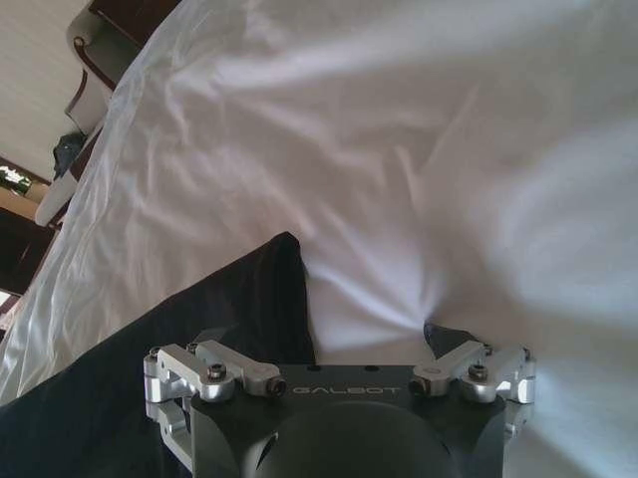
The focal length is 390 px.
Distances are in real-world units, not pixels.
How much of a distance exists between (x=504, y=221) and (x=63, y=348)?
55.5 cm

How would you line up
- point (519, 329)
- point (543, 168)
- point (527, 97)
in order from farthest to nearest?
point (527, 97)
point (543, 168)
point (519, 329)

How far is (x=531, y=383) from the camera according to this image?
0.447 ft

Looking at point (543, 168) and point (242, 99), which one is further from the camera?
point (242, 99)

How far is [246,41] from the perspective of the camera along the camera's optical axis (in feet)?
1.70

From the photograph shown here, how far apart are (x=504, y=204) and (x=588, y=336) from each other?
0.212 ft

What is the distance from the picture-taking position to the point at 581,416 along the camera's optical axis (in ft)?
0.41

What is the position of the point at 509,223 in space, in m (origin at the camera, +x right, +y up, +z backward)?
(0.084, 0.008, -0.167)

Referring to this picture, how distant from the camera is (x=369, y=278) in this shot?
21.2 cm

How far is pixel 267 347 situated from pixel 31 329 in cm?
62.8

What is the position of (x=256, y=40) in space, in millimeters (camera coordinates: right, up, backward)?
(-74, 258, -493)

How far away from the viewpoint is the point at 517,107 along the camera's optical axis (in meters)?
0.20

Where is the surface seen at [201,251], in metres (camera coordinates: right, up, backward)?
(-0.112, -0.009, -0.389)

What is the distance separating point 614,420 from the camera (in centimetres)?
12.0

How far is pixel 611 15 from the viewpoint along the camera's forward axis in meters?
0.18

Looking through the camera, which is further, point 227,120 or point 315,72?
point 227,120

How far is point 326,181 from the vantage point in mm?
292

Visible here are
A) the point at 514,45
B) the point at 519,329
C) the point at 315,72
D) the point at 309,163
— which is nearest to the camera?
the point at 519,329

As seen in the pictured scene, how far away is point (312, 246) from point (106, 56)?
3.05 metres

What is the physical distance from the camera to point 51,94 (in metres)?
3.37

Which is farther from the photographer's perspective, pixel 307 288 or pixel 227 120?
pixel 227 120

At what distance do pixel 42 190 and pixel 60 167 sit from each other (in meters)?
1.54

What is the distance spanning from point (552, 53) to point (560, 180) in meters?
0.08
